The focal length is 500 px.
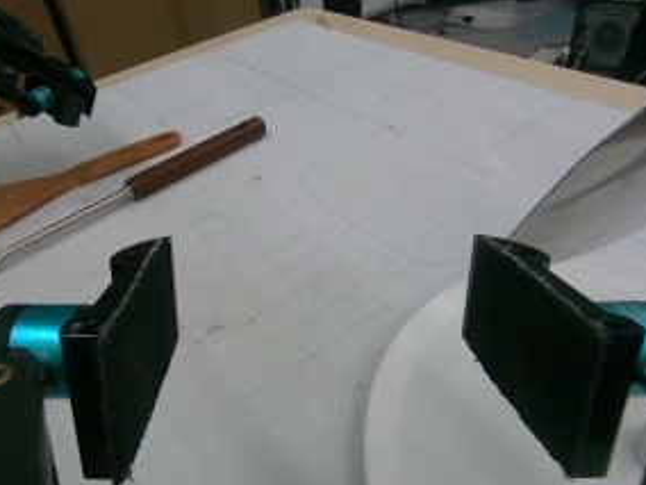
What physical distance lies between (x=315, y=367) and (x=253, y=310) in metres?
0.051

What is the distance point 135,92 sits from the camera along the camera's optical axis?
53.3 centimetres

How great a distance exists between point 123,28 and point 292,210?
179.7 centimetres

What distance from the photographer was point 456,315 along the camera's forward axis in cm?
23.7

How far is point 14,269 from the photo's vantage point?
314 millimetres

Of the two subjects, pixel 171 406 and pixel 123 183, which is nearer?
pixel 171 406

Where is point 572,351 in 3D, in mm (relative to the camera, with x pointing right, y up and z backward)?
(37, -16, -77)

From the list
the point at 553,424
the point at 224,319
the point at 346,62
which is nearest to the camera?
the point at 553,424

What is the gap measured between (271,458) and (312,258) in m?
0.124

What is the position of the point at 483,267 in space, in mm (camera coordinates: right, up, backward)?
(32, -5, -102)

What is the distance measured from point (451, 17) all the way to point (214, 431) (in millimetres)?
2813

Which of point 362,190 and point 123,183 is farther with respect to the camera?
point 123,183

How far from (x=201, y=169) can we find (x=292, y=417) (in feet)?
0.769

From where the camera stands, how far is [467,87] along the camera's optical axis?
449 mm

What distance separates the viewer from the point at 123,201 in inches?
14.27

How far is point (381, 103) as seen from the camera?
44.5 centimetres

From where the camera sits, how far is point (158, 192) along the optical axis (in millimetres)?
369

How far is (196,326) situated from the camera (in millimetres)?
262

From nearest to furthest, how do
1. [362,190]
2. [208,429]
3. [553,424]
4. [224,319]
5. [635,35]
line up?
[553,424] → [208,429] → [224,319] → [362,190] → [635,35]

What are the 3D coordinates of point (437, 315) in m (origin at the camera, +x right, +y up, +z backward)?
(0.053, -0.034, -0.238)

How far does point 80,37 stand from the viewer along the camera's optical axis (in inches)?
67.00

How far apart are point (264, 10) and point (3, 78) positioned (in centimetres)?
219.3

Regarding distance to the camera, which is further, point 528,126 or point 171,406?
point 528,126
